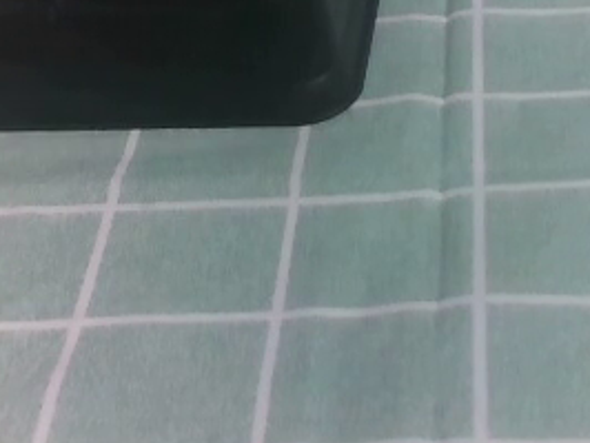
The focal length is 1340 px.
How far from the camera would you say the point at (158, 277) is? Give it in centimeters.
Estimated at 32 centimeters.

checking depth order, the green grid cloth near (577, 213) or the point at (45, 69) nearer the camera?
The green grid cloth near (577, 213), by the look of it.

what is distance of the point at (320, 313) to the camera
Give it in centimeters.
Roughly 31 centimeters from the viewpoint.

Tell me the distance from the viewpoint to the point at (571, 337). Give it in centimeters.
About 29 centimeters.

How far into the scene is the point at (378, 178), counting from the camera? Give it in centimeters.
34 centimeters.

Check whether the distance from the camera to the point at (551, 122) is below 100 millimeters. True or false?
False

